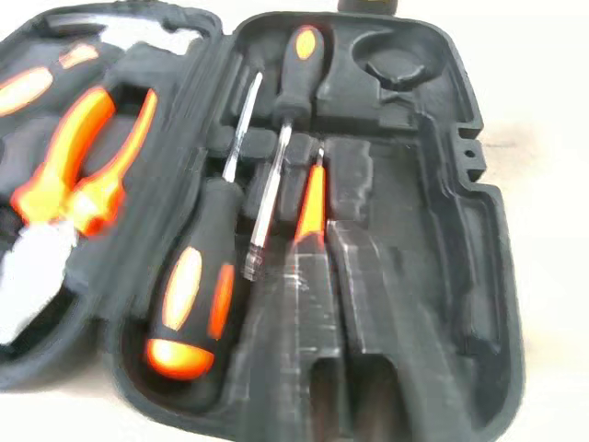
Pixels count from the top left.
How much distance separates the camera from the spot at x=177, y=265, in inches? Roughly 5 inches
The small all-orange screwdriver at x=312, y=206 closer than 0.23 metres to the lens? Yep
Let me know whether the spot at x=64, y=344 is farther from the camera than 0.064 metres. Yep
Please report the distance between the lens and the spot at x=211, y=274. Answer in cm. Roughly 13 centimetres
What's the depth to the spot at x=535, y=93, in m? Roughly 0.23 metres
